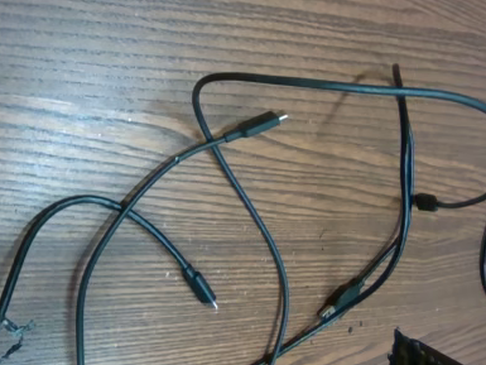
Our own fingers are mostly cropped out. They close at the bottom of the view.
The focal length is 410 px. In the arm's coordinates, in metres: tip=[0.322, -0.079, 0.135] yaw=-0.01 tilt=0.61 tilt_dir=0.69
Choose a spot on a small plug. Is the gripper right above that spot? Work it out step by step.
Small plug: pixel (193, 279)
Where the gripper would land: (69, 252)
Error right in the image ≈ 0.074 m
Error up in the image ≈ -0.023 m
Image right, in the arm's axes = (cos(yaw), sin(yaw)) = (cos(-0.01), sin(-0.01)) = (1.000, -0.010)
Image up, in the arm's axes = (-sin(yaw), cos(yaw)) = (0.010, 1.000)
Move = error right × image right + error up × image up = 0.074 × (1.000, -0.010) + (-0.023) × (0.010, 1.000) = (0.074, -0.024) m
New position = tip + move = (0.322, -0.079) + (0.074, -0.024) = (0.396, -0.103) m
Length of the move = √(0.074² + (-0.024)²) = 0.078 m
Lined up (within 0.02 m)? 0.078 ≥ 0.02, so no
